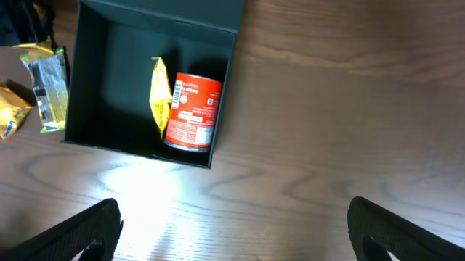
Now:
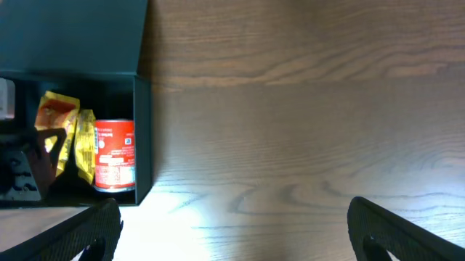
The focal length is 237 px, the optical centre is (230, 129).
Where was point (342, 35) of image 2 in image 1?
[441, 35]
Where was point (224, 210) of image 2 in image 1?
[278, 191]
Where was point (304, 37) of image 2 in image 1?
[400, 30]
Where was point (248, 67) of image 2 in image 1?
[334, 51]
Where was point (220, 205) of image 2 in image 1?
[274, 185]
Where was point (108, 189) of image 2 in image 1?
[181, 146]
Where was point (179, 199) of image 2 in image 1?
[236, 171]
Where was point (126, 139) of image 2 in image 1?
[209, 99]
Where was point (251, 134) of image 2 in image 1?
[321, 120]
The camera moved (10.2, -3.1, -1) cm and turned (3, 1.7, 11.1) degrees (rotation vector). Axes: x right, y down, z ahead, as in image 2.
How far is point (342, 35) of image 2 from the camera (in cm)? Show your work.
In image 1: (441, 35)
Lens distortion: small
With the camera's turn undone = (441, 35) rotated by (-3, -1.7, -11.1) degrees = (405, 15)
Parallax in x = 405 - 342 = 63 px
Pixels from centre = 405 - 230 = 175 px
Depth = (focal length · move right - pixels from centre · move ahead) / parallax = (237 · 10.2 - 175 · (-1)) / 63 = (2417.4 - (-175)) / 63 = 2592.4 / 63 = 41.1 cm
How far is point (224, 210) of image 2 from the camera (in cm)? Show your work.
In image 1: (278, 191)
Lens distortion: small
With the camera's turn undone = (278, 191) rotated by (-3, -1.7, -11.1) degrees = (284, 194)
Parallax in x = 284 - 224 = 60 px
Pixels from centre = 284 - 230 = 54 px
Depth = (focal length · move right - pixels from centre · move ahead) / parallax = (237 · 10.2 - 54 · (-1)) / 60 = (2417.4 - (-54)) / 60 = 2471.4 / 60 = 41.2 cm
